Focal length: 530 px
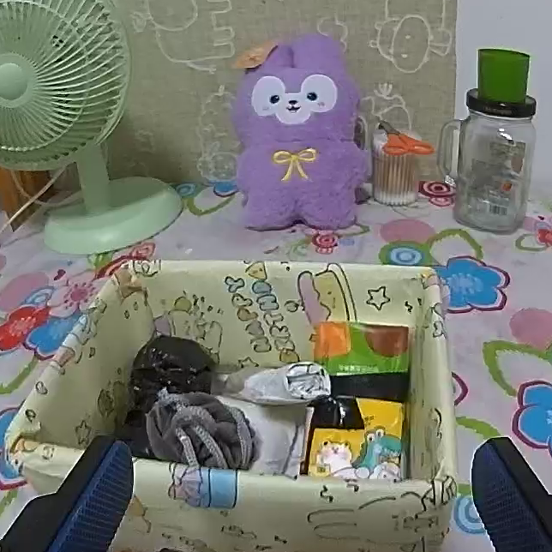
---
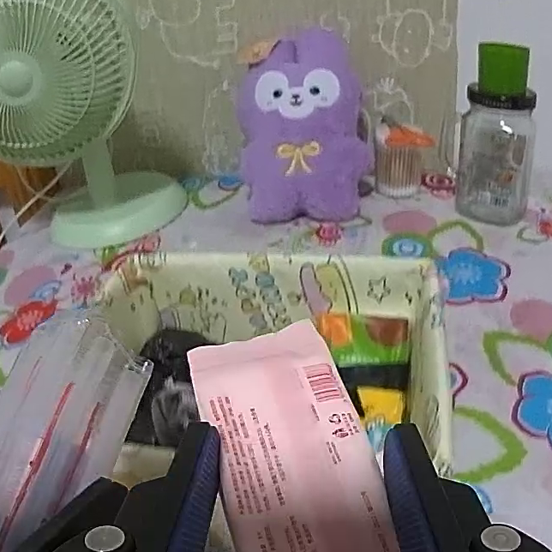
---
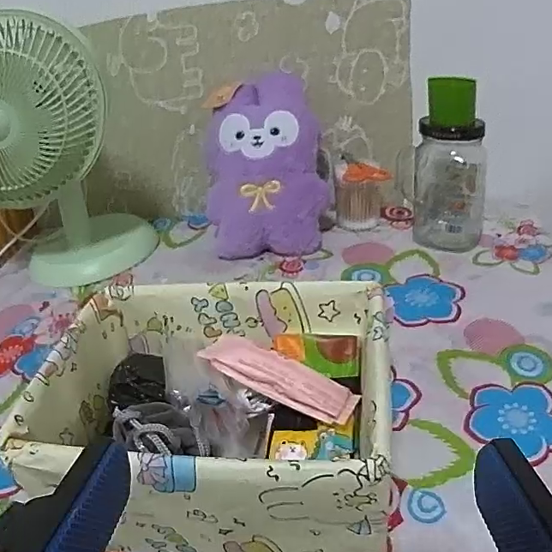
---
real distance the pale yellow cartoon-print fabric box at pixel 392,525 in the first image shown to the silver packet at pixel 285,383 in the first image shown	3.8 in
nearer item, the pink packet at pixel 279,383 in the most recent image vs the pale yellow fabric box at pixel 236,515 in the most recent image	the pale yellow fabric box
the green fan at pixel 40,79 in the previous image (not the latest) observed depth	15.7 in
